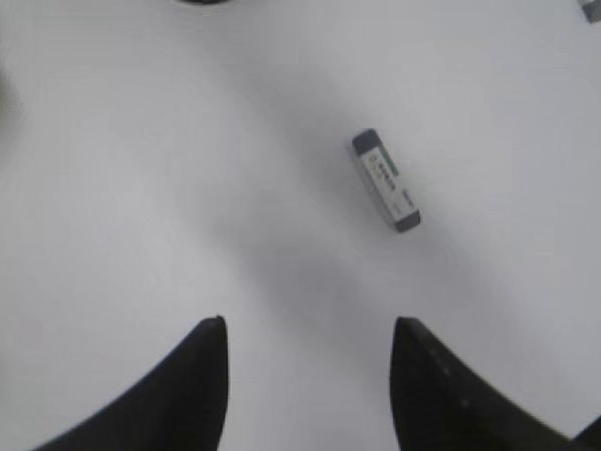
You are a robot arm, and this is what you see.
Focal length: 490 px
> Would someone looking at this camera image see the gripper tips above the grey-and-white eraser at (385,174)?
No
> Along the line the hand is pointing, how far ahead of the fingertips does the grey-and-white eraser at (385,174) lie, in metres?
About 0.175 metres
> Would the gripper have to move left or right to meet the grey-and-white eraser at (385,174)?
Right
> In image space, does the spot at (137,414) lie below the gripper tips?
Yes
